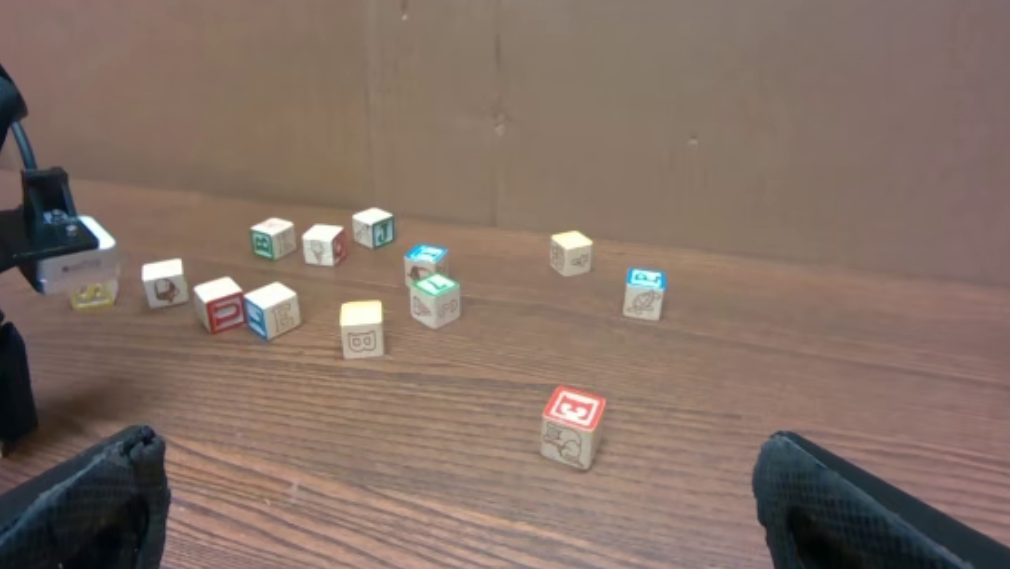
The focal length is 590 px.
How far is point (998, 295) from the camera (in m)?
0.52
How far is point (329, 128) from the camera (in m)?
0.68
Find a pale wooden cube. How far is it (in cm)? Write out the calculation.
Location: (574, 409)
Edge pixels: (562, 462), (580, 392)
Size in pixels = sqrt((580 - 562)**2 + (462 - 392)**2) = 72 px
Physical size ~ 4.1 cm
Depth = focal length * physical size / size in pixels = 590 * 4.1 / 72 = 33.6 cm
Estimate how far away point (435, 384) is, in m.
0.40
